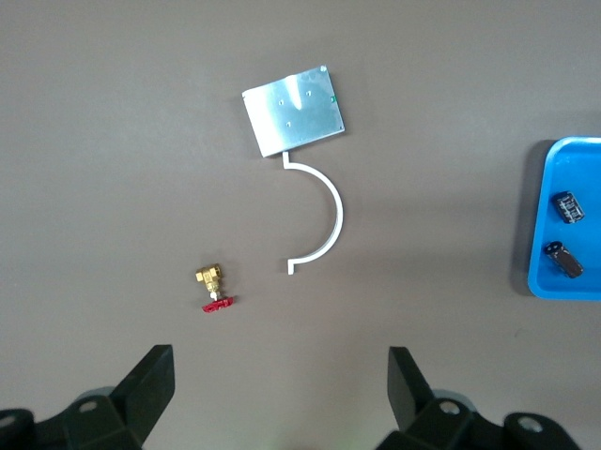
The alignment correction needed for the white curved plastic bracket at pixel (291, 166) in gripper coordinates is 0.009 m left and 0.124 m up.
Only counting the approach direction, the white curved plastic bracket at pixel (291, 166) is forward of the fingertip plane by 0.414 m.
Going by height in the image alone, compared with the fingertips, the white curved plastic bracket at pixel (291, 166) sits higher.
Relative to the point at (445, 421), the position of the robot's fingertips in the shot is higher.
